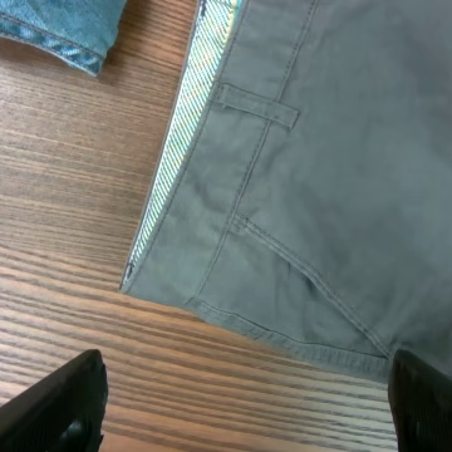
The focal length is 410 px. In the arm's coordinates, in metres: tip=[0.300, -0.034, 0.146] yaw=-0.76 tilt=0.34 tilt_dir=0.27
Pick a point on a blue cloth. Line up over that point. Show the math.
Blue cloth: at (68, 26)
Spot straight below the gripper: (203, 239)
Gap right in the image ≈ -0.062 m
Gap up in the image ≈ 0.106 m
Image right, in the arm's axes = (cos(yaw), sin(yaw)) = (cos(-0.76), sin(-0.76)) = (0.725, -0.689)
Image up, in the arm's axes = (-sin(yaw), cos(yaw)) = (0.689, 0.725)
Move = gap right × image right + gap up × image up = -0.062 × (0.725, -0.689) + 0.106 × (0.689, 0.725) = (0.028, 0.120) m
Goal = tip + move = (0.300, -0.034) + (0.028, 0.120) = (0.328, 0.086) m
Length of the move = √(0.028² + 0.120²) = 0.123 m
Lined up already (within 0.02 m)? 0.123 ≥ 0.02, so no
